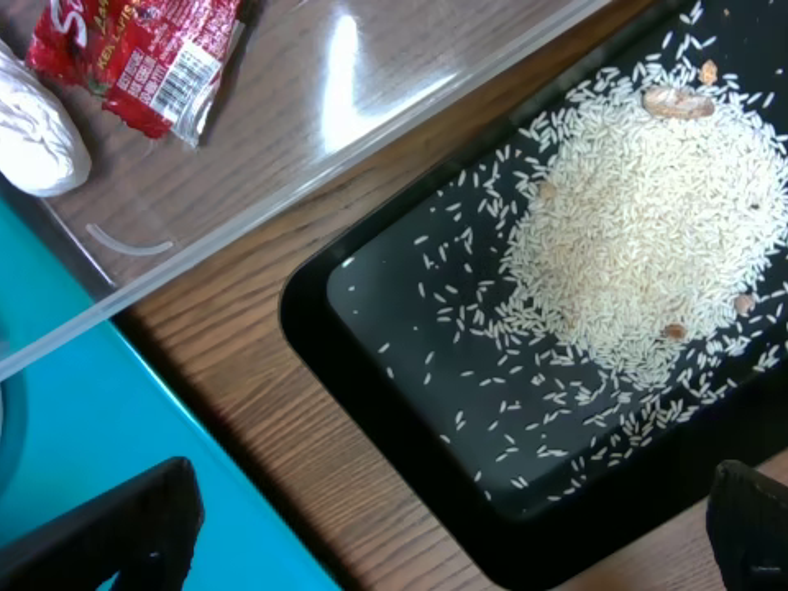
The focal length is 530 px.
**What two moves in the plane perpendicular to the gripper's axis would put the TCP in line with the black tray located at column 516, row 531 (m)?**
In the end effector's frame, pointing the fingers straight at the black tray located at column 516, row 531 calls for a shift of 0.033 m to the right and 0.157 m down.

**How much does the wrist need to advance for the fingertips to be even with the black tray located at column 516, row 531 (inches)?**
About 5.1 in.

